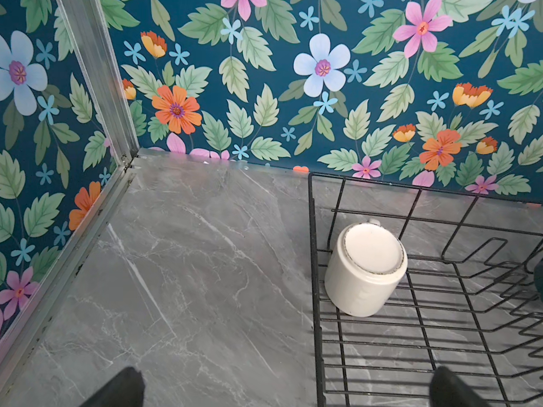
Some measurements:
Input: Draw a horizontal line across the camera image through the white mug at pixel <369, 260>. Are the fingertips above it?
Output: no
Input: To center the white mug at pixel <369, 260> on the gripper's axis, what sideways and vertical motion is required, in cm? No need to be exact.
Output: 9cm to the right / 10cm down
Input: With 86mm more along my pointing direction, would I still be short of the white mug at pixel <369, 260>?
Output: yes
